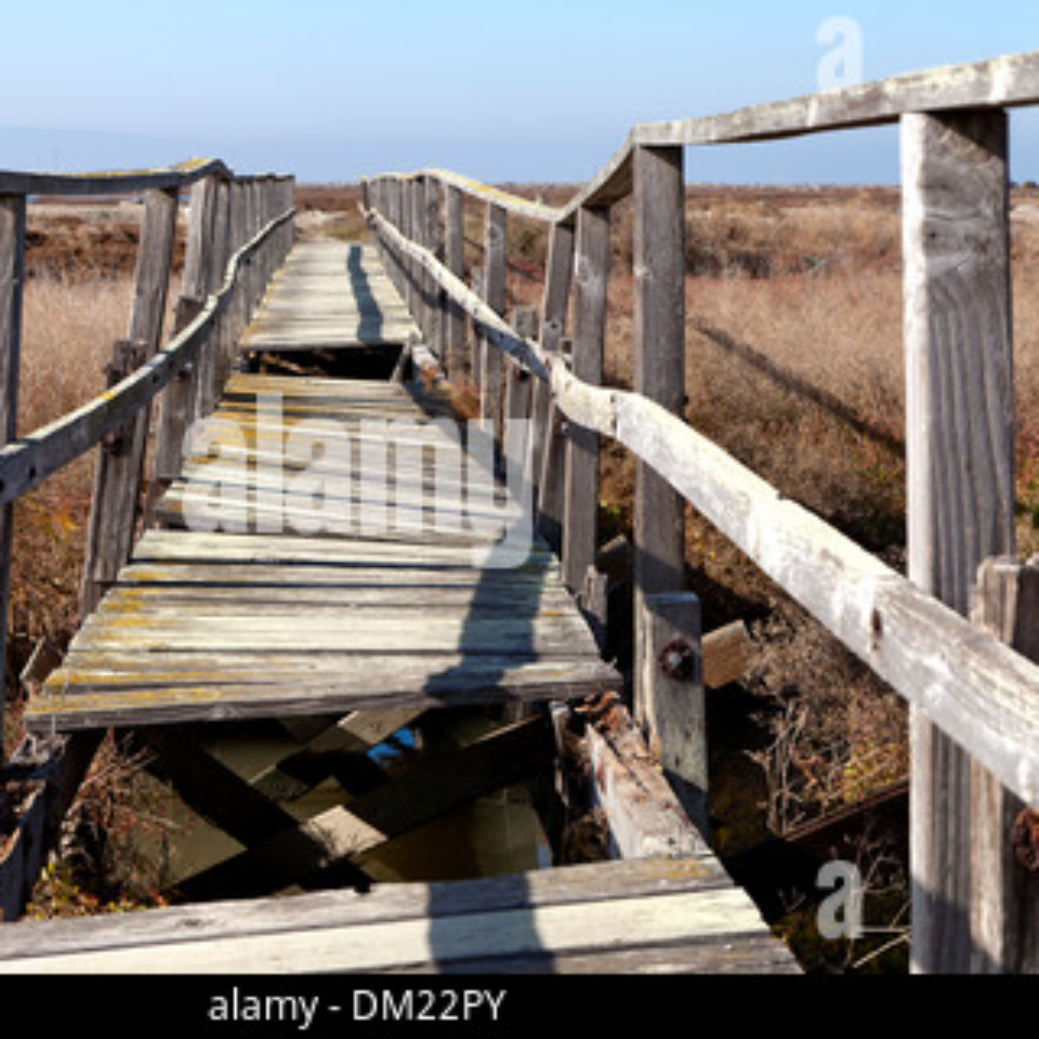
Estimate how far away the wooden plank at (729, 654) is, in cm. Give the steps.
Edge pixels: (729, 622), (729, 684)
Physical span ~ 19.0 cm
Span in the image = 684 - 622 = 62 px
Focal length ~ 1460 px
Distance from the camera = focal length * physical span / span in the image = 1460 * 19.0 / 62 = 447.4 cm
